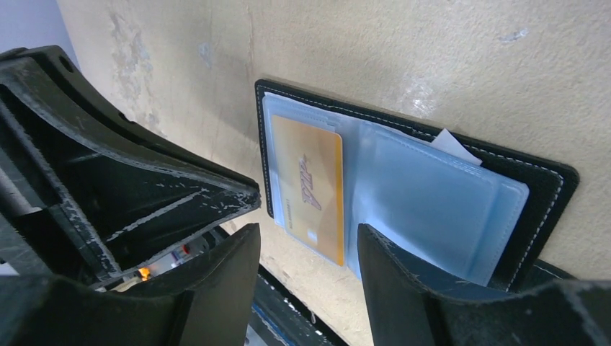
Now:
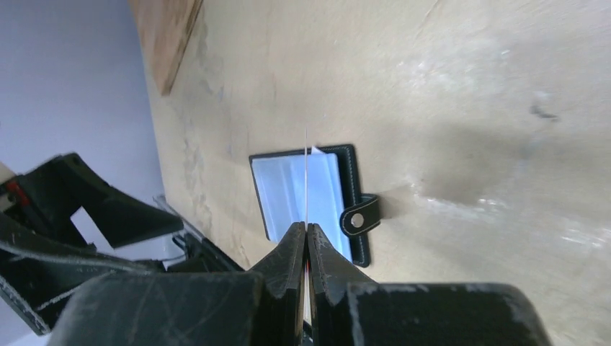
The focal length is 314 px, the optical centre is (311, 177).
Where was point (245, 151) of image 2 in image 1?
[241, 63]
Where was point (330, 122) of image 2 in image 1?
[537, 50]
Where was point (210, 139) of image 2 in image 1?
[161, 23]
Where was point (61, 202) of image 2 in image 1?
moved
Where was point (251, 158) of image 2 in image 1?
[262, 88]
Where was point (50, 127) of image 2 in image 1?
out of view
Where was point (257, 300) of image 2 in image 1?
on the gripper
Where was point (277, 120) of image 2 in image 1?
[340, 11]
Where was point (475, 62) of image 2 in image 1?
out of view
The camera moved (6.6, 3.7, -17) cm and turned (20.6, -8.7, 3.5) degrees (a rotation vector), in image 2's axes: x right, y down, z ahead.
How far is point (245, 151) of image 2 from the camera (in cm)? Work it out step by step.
Same point in image 1: (241, 63)
Lens distortion: small
Without the rotation = (241, 63) rotated by (-20.6, 8.7, -3.5) degrees = (290, 184)
Parallax in x = 290 - 245 = 45 px
Pixels from centre = 290 - 311 = -21 px
Depth = (focal length * move right - pixels from centre * move ahead) / parallax = (314 * 6.6 - (-21) * (-17)) / 45 = (2072.4 - 357) / 45 = 1715.4 / 45 = 38.1 cm
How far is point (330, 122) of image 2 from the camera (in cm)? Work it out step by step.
Same point in image 1: (537, 50)
Lens distortion: small
Without the rotation = (537, 50) rotated by (-20.6, 8.7, -3.5) degrees = (588, 146)
Parallax in x = 588 - 330 = 258 px
Pixels from centre = 588 - 311 = 277 px
Depth = (focal length * move right - pixels from centre * move ahead) / parallax = (314 * 6.6 - 277 * (-17)) / 258 = (2072.4 - (-4709)) / 258 = 6781.4 / 258 = 26.3 cm
